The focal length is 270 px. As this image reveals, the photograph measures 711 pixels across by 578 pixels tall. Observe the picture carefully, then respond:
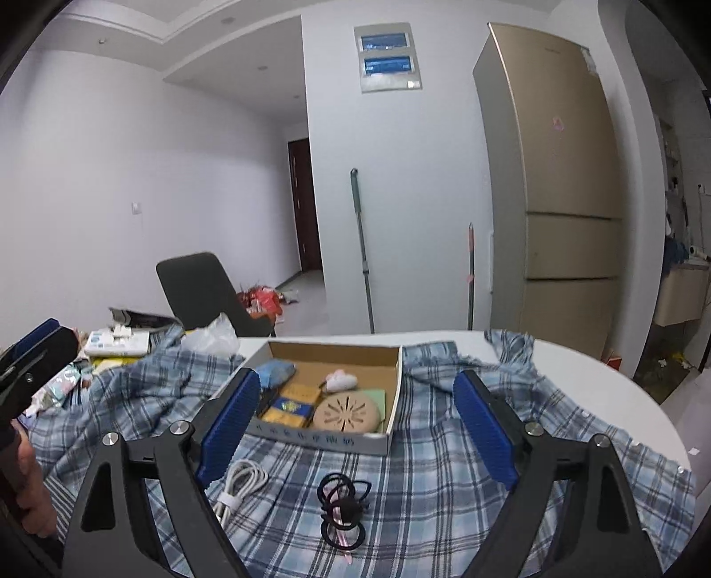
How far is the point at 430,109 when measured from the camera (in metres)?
1.149

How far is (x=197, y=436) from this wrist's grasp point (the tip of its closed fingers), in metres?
0.081

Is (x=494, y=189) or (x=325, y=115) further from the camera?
(x=325, y=115)

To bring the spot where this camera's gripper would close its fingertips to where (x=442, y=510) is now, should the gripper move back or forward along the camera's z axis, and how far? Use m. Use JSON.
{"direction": "forward", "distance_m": 0.056}

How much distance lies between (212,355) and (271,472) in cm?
26.6

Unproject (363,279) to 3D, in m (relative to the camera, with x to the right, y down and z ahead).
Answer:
(0.049, -0.094, 1.519)

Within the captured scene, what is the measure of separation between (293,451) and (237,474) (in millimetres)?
76

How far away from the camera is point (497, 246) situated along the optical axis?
4.093 ft

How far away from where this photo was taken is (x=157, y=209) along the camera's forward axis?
160.0cm

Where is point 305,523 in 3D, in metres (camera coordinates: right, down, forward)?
(-0.046, 0.214, 0.189)

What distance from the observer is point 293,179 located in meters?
4.020

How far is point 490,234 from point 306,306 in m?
2.198

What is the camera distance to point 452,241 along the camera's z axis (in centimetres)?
136.0

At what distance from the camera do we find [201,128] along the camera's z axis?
1932mm

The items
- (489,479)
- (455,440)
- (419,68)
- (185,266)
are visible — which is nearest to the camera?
(489,479)

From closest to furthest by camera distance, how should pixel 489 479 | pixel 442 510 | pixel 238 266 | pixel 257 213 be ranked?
pixel 442 510 → pixel 489 479 → pixel 238 266 → pixel 257 213

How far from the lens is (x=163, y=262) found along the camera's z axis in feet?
3.171

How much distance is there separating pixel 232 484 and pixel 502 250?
4.376 feet

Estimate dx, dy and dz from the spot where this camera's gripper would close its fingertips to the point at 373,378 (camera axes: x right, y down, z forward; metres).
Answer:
(0.028, 0.089, 0.281)

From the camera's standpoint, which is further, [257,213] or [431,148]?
[257,213]

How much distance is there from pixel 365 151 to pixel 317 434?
137.6 cm

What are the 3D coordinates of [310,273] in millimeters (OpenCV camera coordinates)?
(-705, -383, 4381)

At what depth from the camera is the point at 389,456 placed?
0.268m

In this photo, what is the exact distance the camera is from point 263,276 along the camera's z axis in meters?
3.283

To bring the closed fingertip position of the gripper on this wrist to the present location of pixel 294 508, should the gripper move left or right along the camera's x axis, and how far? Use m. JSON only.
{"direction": "left", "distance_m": 0.061}

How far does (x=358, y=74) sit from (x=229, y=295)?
1.340 meters

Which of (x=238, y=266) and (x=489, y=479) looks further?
(x=238, y=266)
